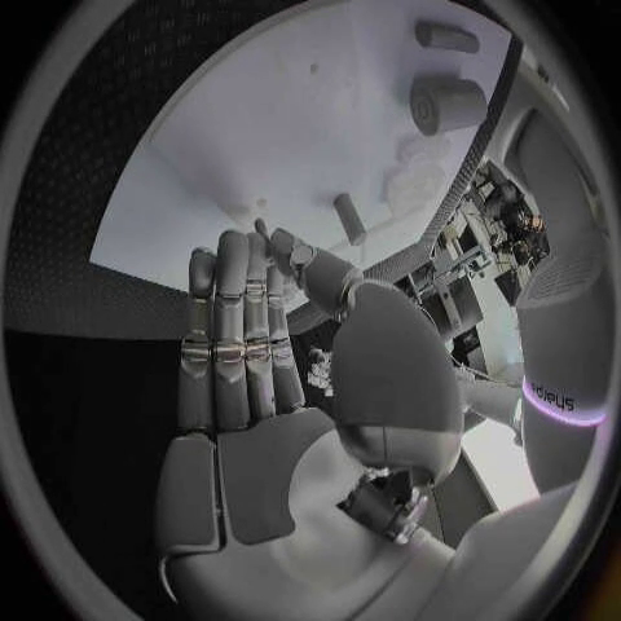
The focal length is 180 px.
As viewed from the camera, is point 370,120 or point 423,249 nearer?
point 370,120

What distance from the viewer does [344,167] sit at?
12.8cm

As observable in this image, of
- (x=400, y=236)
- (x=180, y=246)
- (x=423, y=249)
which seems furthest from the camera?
(x=423, y=249)

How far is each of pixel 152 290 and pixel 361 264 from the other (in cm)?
35.2

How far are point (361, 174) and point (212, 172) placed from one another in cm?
12.7

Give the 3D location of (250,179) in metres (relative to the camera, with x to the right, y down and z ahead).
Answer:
(-0.040, -0.074, 0.106)

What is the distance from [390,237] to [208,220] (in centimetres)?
28.2

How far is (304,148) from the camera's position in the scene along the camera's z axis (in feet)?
0.331

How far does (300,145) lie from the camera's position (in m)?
0.098

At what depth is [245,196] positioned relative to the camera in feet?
0.382

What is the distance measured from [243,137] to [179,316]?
9.24 inches

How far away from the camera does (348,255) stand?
0.282m

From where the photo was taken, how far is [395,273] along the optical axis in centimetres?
56.3

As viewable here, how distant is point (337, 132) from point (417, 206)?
187mm

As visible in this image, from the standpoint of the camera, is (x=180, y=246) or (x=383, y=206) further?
(x=383, y=206)

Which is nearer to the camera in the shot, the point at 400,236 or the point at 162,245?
the point at 162,245

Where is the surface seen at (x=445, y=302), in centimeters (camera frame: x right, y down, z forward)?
(100.5, -4.5, 101.7)

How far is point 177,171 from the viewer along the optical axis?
0.245ft

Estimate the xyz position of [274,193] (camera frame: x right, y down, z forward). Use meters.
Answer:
(-0.025, -0.075, 0.126)

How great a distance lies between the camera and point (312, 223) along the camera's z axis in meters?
0.179

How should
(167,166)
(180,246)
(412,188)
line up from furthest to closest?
1. (412,188)
2. (180,246)
3. (167,166)

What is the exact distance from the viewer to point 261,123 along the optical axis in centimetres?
7.6

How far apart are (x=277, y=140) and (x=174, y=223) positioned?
0.290ft
